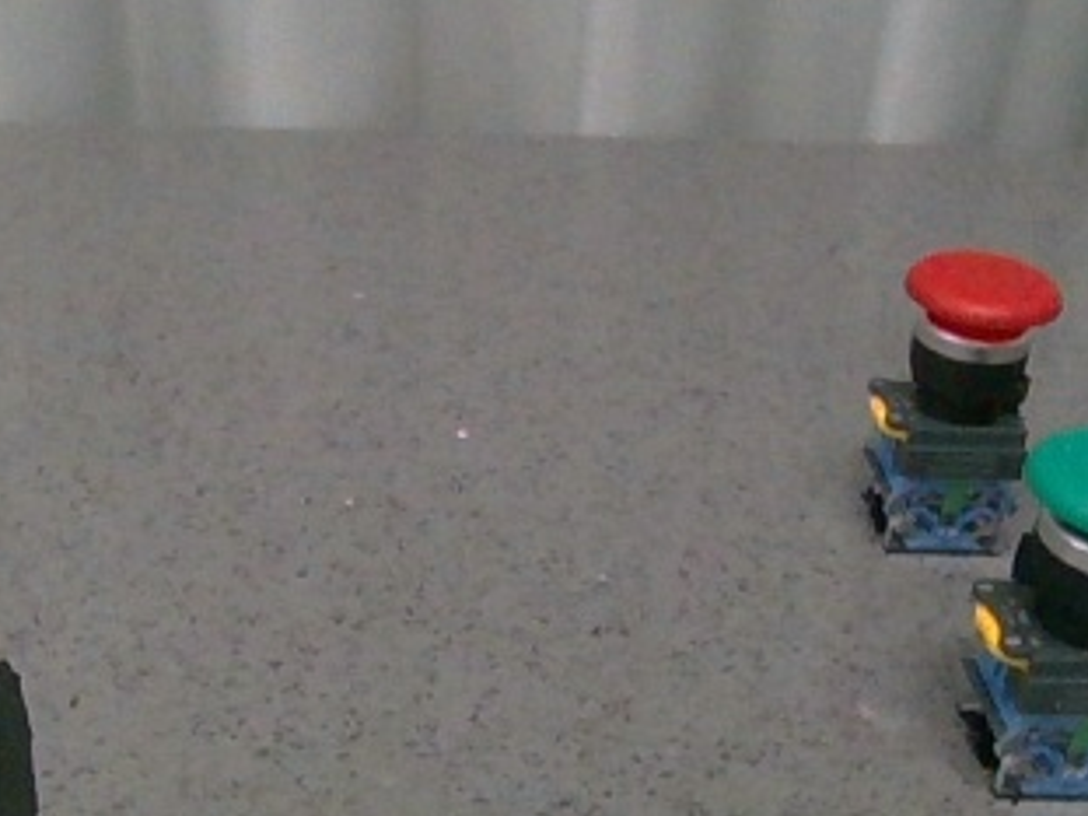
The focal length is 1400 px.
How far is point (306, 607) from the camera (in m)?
0.355
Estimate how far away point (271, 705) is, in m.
0.323
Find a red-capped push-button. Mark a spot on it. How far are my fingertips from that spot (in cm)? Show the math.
Where the fingertips would meet: pixel (575, 656), depth ≈ 10.2 cm
Red-capped push-button: pixel (981, 295), depth ≈ 34.6 cm
Forward = object depth − fingertip depth = 34.6 − 10.2 = 24.4 cm
Right of the fingertips ≈ 12.6 cm
Down from the fingertips ≈ -4.5 cm
Total distance = √(forward² + right² + down²) = √(24.4² + 12.6² + (-4.5)²) = 27.8 cm
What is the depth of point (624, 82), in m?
0.664
